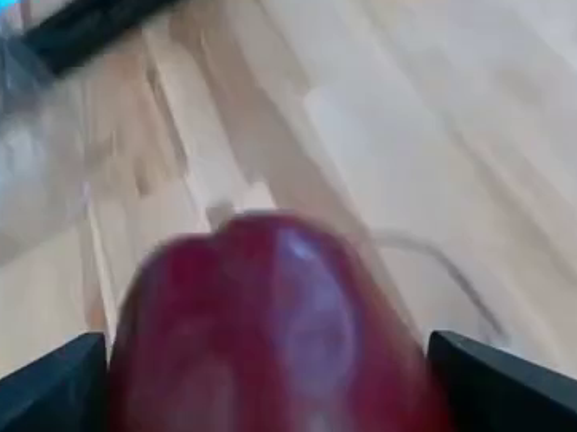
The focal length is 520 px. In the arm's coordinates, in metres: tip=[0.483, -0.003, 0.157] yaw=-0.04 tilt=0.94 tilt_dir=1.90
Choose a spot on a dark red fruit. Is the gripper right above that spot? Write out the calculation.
Dark red fruit: at (274, 392)
Going straight down, the gripper lands at: (278, 355)
Error right in the image ≈ 0.009 m
Error up in the image ≈ -0.015 m
Image right, in the arm's axes = (cos(yaw), sin(yaw)) = (cos(-0.04), sin(-0.04)) = (0.999, -0.040)
Image up, in the arm's axes = (-sin(yaw), cos(yaw)) = (0.040, 0.999)
Move = error right * image right + error up * image up = 0.009 * (0.999, -0.040) + (-0.015) * (0.040, 0.999) = (0.008, -0.015) m
Goal = tip + move = (0.483, -0.003) + (0.008, -0.015) = (0.491, -0.018) m
Distance to move = sqrt(0.008^2 + (-0.015)^2) = 0.017 m
Lined up (within 0.02 m)? 0.017 < 0.02, so yes
